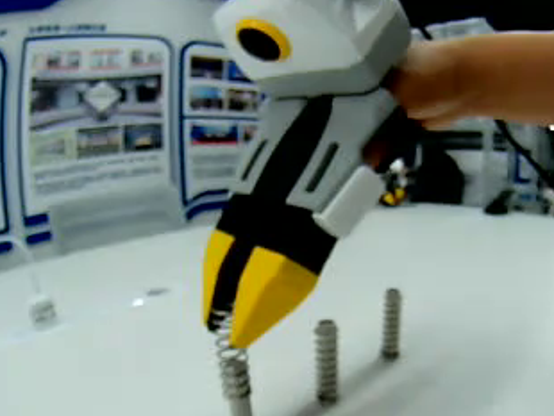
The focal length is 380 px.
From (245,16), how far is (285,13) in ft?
0.063

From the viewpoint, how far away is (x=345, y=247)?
0.752m

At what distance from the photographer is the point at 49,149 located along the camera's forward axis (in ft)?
6.030

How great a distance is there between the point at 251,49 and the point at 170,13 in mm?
2508

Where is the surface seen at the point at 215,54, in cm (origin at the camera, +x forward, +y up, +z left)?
(246.4, 108.0, 44.2)

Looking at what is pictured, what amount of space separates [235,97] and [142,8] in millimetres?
935

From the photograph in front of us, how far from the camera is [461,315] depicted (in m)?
0.361

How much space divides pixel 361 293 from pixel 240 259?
308 mm

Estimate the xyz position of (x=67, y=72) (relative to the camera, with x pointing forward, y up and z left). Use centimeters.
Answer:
(185.8, 84.9, 120.7)

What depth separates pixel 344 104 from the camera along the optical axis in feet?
0.563

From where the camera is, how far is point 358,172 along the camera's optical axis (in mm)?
154

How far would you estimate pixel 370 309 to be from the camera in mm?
397

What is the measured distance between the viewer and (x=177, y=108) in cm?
232.9

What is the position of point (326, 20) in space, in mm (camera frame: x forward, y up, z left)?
(140, 77, -17)

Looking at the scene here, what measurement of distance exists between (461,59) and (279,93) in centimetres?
10.6

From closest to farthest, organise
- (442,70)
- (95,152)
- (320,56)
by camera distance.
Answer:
(320,56), (442,70), (95,152)

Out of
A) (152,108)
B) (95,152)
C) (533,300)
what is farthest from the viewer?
(152,108)

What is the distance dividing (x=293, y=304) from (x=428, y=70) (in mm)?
137

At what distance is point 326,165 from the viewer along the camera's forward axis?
0.167 meters

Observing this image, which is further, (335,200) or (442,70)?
(442,70)

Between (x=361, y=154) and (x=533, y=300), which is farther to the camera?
(x=533, y=300)

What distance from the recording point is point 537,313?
34.8 centimetres

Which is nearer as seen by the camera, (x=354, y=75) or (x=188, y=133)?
(x=354, y=75)
